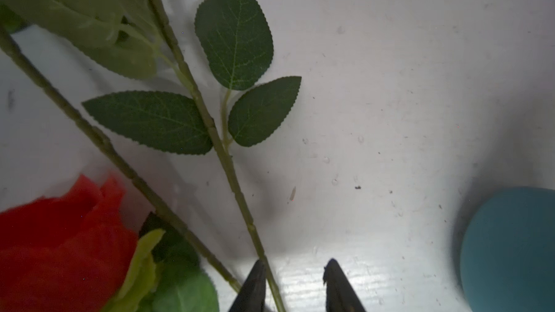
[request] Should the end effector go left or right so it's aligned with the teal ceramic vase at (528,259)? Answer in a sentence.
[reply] To line up with the teal ceramic vase at (528,259), the gripper must shift right.
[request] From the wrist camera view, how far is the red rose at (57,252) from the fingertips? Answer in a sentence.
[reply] From the fingertips, the distance to the red rose at (57,252) comes to 8.7 cm.
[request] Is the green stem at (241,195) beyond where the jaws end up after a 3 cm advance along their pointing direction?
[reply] Yes
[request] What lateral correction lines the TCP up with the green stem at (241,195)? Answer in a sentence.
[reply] To be in line with the green stem at (241,195), the fingertips should slide 3.1 cm to the left.
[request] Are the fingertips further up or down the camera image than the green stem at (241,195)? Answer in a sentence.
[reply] In the camera image, the fingertips appear further down.
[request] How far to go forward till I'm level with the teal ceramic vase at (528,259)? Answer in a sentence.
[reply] In the gripper's forward direction, the gap from the tips to the teal ceramic vase at (528,259) measures 1.3 cm.
